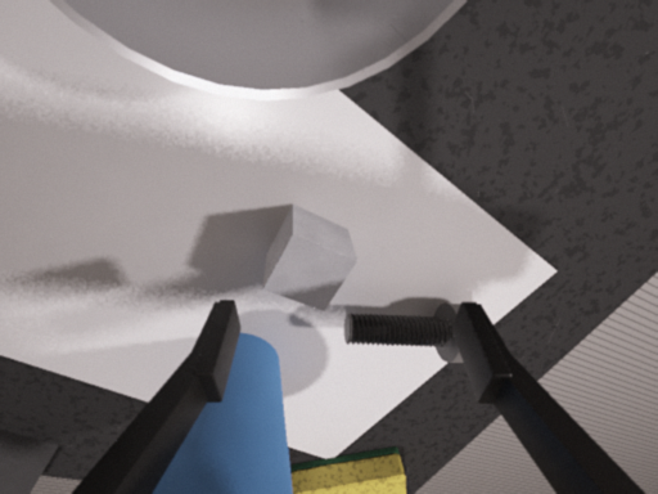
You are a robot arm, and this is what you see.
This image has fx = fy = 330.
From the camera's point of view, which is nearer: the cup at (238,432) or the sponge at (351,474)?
The cup

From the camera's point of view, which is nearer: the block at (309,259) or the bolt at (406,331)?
The block

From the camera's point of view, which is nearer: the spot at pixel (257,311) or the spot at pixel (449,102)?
The spot at pixel (449,102)

